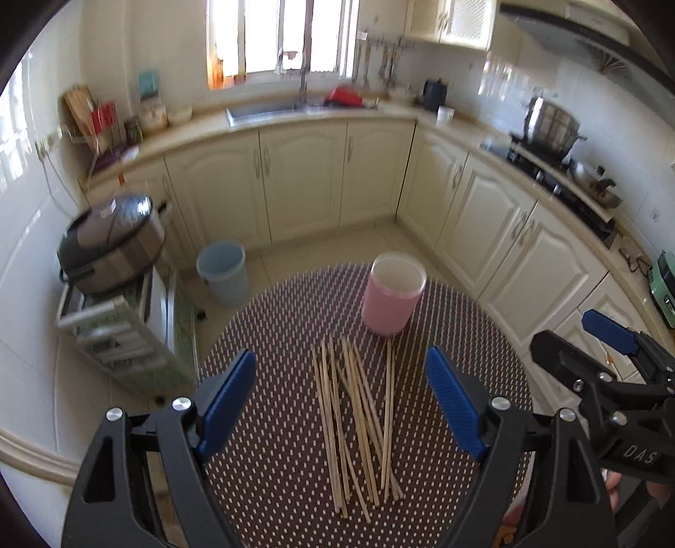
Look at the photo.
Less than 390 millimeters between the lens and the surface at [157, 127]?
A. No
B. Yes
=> A.
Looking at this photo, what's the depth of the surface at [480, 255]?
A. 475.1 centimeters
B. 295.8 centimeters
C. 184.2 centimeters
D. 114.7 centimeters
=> D.
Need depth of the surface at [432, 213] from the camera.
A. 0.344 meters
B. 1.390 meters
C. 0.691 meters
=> B.
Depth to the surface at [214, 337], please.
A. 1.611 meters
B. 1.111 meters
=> B.
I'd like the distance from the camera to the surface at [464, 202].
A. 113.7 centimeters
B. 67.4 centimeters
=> A.
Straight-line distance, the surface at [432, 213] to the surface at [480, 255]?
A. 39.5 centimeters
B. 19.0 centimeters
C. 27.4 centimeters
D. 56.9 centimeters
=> A.
